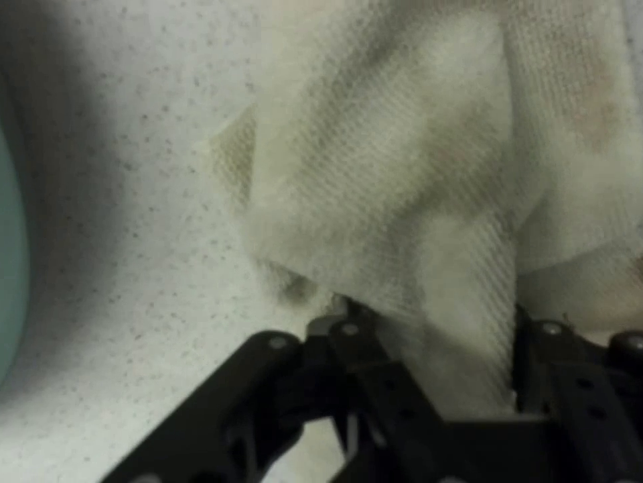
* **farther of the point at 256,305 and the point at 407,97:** The point at 256,305.
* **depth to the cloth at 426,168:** 0.134 m.
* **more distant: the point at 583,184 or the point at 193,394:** The point at 583,184.
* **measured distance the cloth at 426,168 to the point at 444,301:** 0.038 m.
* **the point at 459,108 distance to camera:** 0.131 m.
